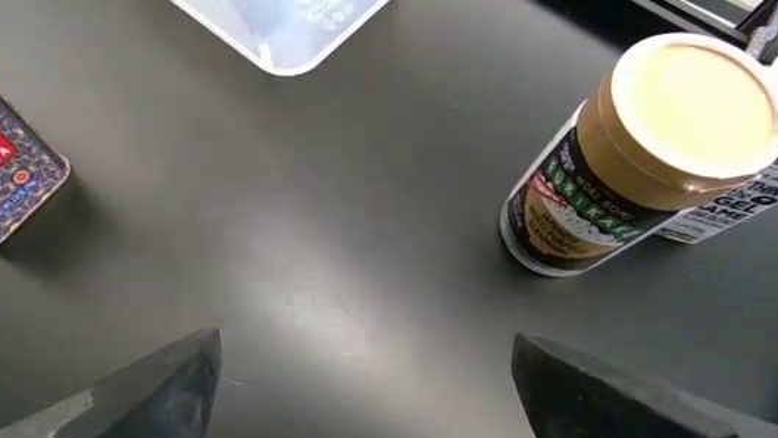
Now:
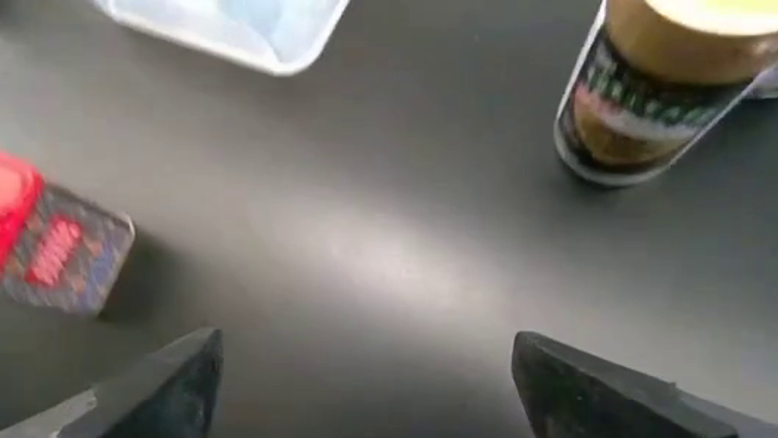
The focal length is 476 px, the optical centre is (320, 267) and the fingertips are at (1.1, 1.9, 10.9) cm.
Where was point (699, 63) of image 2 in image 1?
[641, 185]
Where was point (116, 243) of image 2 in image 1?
[45, 177]
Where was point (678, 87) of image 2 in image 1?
[619, 200]
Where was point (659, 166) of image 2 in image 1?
[580, 267]
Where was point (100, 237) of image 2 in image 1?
[29, 165]
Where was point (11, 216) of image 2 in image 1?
out of view
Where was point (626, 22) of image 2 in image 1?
[593, 131]
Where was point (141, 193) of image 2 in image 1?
[91, 141]
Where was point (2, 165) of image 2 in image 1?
out of view
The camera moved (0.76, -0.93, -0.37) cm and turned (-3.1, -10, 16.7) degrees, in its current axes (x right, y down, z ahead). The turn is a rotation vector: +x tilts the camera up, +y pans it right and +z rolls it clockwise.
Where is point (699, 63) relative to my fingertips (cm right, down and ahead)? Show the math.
In image 1: (641, 185)
Lens distortion: small
Corrected for the turn = (641, 185) rotated by (3.1, 10, -16.7) degrees = (736, 27)
Shift in x = 736 - 699 = 37 px
Pixels from centre = 736 - 320 = 416 px
Depth = (focal length * move right - pixels from centre * move ahead) / shift = (476 * 0.76 - 416 * (-0.37)) / 37 = (361.76 - (-153.92)) / 37 = 515.68 / 37 = 13.9 cm
Right of the camera = (x - centre x) * depth / focal length = (699 - 320) * 13.9 / 476 = 11.1 cm
Down from the camera = (y - centre y) * depth / focal length = (63 - 267) * 13.9 / 476 = -6.0 cm
Offset = (right, down, depth) - fingertips = (11.1, -6.0, 13.9) - (1.1, 1.9, 10.9) = (10.0, -7.9, 3.0) cm
Is that point where the fingertips would close? no
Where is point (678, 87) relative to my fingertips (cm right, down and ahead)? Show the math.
In image 1: (619, 200)
Lens distortion: small
Corrected for the turn = (619, 200) rotated by (3.1, 10, -16.7) degrees = (712, 53)
Shift in x = 712 - 678 = 34 px
Pixels from centre = 712 - 320 = 392 px
Depth = (focal length * move right - pixels from centre * move ahead) / shift = (476 * 0.76 - 392 * (-0.37)) / 34 = (361.76 - (-145.04)) / 34 = 506.8 / 34 = 14.9 cm
Right of the camera ~ 11.4 cm
Down from the camera ~ -5.7 cm
Offset = (right, down, depth) - fingertips = (11.4, -5.7, 14.9) - (1.1, 1.9, 10.9) = (10.3, -7.6, 4.0) cm
Is that point where the fingertips would close? no
